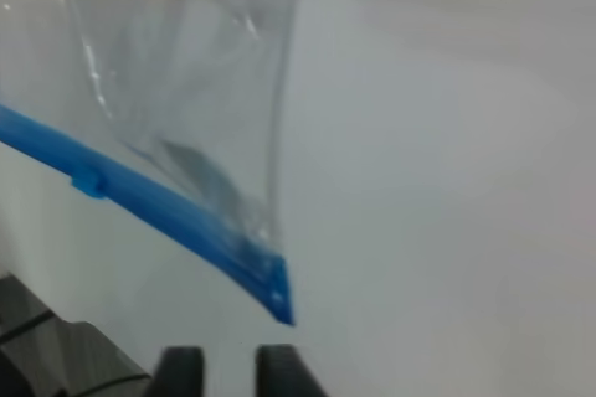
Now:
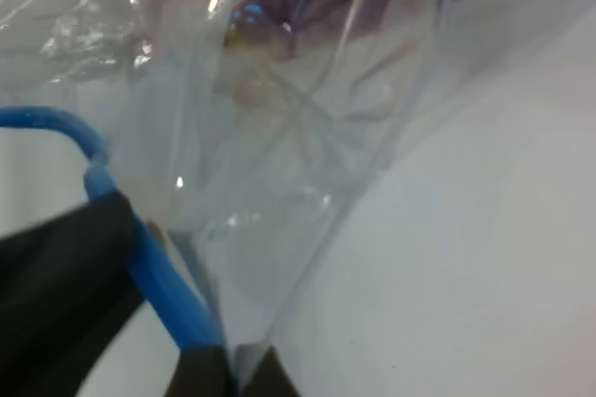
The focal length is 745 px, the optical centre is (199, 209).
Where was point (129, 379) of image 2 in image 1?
[65, 254]
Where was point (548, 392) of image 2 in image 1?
[438, 192]
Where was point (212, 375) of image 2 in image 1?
on the gripper
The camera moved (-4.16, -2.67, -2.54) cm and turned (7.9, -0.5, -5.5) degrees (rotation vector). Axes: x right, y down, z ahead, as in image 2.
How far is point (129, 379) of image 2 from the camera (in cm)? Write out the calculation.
Match in image 1: (65, 254)
Lens distortion: small
With the camera's turn undone = (65, 254) rotated by (-7.9, 0.5, 5.5) degrees = (61, 345)
Parallax in x = 61 - 129 = -68 px
Pixels from centre = 61 - 199 = -138 px
Depth = (focal length * move right - pixels from centre * move ahead) / parallax = (745 * (-4.16) - (-138) * (-2.54)) / (-68) = (-3099.2 - 350.52) / (-68) = -3449.72 / (-68) = 50.7 cm
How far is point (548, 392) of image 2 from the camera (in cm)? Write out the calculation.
Match in image 1: (438, 192)
Lens distortion: small
With the camera's turn undone = (438, 192) rotated by (-7.9, 0.5, 5.5) degrees = (443, 319)
Parallax in x = 443 - 548 = -105 px
Pixels from centre = 443 - 199 = 244 px
Depth = (focal length * move right - pixels from centre * move ahead) / parallax = (745 * (-4.16) - 244 * (-2.54)) / (-105) = (-3099.2 - (-619.76)) / (-105) = -2479.44 / (-105) = 23.6 cm
